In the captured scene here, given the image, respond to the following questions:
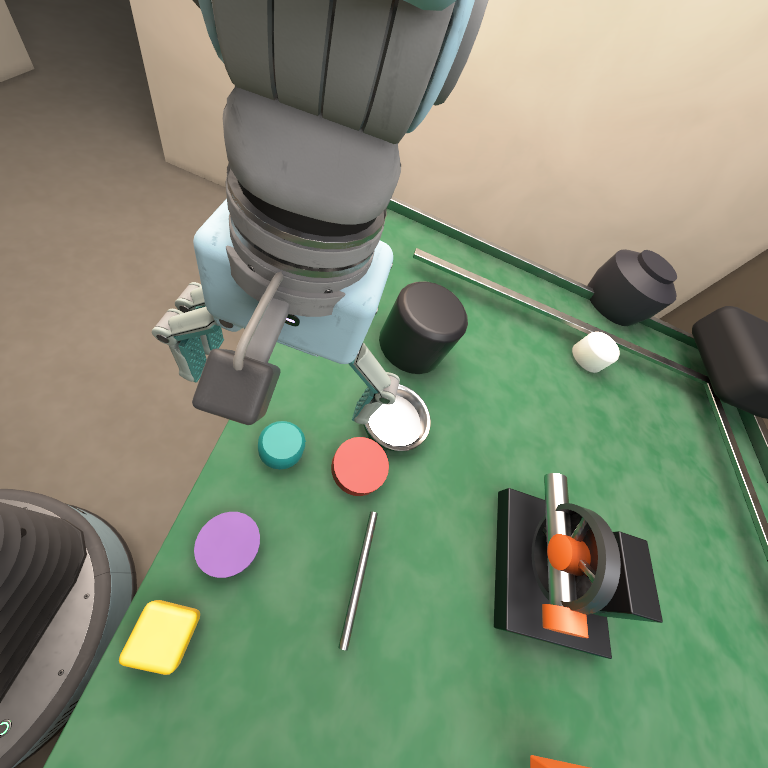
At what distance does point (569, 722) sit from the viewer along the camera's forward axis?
370 mm

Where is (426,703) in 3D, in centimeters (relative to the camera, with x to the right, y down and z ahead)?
(4.3, 32.0, 34.0)

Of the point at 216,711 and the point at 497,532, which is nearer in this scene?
the point at 216,711

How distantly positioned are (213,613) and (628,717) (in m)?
0.48

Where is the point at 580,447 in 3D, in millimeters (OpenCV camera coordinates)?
(329, 106, 567)

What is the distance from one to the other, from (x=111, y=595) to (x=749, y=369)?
51.20 inches

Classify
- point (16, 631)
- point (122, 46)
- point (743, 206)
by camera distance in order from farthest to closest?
point (122, 46) → point (743, 206) → point (16, 631)

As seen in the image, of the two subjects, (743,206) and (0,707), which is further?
(743,206)

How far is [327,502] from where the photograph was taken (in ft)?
1.32

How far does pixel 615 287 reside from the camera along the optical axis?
0.73 meters

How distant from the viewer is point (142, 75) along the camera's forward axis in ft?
6.08

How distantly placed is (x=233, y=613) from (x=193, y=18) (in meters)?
1.75

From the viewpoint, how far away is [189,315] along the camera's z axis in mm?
199

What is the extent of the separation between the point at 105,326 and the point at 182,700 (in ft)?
4.06

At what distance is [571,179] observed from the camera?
1.29 meters

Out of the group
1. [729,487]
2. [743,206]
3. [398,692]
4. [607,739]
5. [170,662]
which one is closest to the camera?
[170,662]

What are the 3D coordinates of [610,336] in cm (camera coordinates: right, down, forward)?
(46.0, -9.6, 68.8)

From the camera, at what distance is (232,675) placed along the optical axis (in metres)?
0.31

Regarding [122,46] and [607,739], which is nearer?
[607,739]

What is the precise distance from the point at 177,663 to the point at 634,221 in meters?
1.83

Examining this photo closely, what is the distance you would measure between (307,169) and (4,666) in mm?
878

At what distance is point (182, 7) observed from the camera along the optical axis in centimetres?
113.3

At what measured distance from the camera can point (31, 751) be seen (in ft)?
1.93
